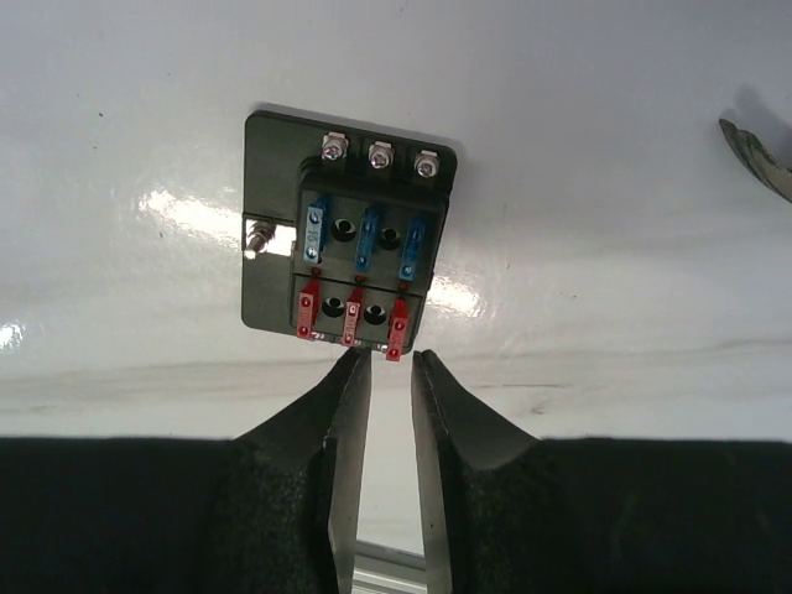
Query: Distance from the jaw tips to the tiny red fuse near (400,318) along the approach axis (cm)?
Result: Approx. 2.0 cm.
